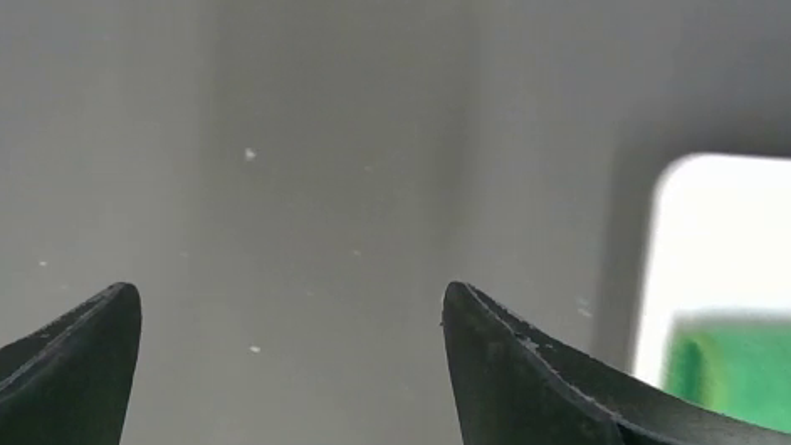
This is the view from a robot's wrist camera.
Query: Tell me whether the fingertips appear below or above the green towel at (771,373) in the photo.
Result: above
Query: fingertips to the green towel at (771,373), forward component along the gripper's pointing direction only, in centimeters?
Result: about 2.9 cm
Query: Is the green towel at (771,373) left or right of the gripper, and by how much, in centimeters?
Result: right 18.0 cm
